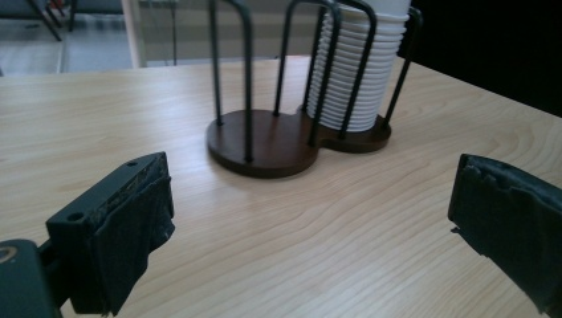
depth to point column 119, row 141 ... 26.3 cm.
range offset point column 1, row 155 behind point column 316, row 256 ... 4.6 cm.
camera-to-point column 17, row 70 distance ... 189.1 cm.
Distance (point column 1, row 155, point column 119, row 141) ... 8.3 cm.
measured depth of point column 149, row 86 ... 36.8 cm.
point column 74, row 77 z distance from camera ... 36.4 cm.
